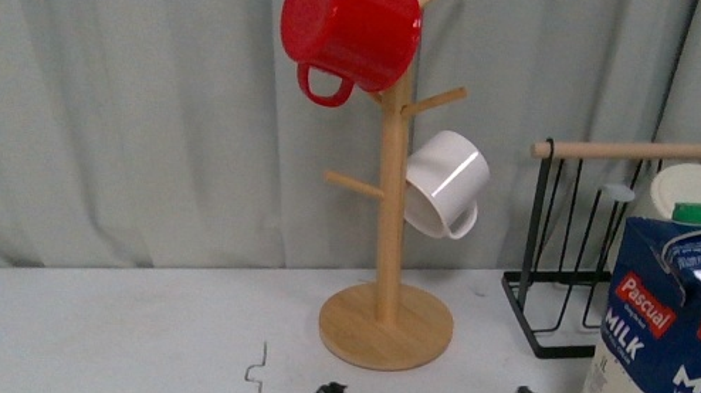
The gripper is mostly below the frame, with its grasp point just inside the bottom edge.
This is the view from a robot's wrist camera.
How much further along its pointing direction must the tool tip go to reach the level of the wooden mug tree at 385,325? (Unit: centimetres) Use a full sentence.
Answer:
In the pointing direction, the distance still to close between the jaws and the wooden mug tree at 385,325 is 35.0 centimetres.
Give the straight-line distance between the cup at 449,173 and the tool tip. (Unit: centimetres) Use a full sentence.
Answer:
The straight-line distance between the gripper tips and the cup at 449,173 is 38.5 centimetres.
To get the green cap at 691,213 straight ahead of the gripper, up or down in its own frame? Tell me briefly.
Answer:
Move down.
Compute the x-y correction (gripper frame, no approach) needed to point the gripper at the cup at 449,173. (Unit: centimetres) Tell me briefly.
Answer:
Shift 6.3 centimetres to the right and 9.5 centimetres down.
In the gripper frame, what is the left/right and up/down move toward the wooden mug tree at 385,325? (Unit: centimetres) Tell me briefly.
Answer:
Shift 1.3 centimetres to the right and 23.5 centimetres down.
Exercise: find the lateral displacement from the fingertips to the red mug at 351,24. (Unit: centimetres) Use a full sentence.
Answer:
The lateral offset of the red mug at 351,24 from the gripper fingertips is 1.5 centimetres to the left.
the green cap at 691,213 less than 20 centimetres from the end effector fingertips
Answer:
no
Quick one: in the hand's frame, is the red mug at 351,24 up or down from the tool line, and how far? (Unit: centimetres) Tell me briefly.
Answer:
Move 2.7 centimetres up.
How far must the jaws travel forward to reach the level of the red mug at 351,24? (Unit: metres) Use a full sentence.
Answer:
Measured along the approach axis, the fingertips are short of the red mug at 351,24 by 0.294 metres.
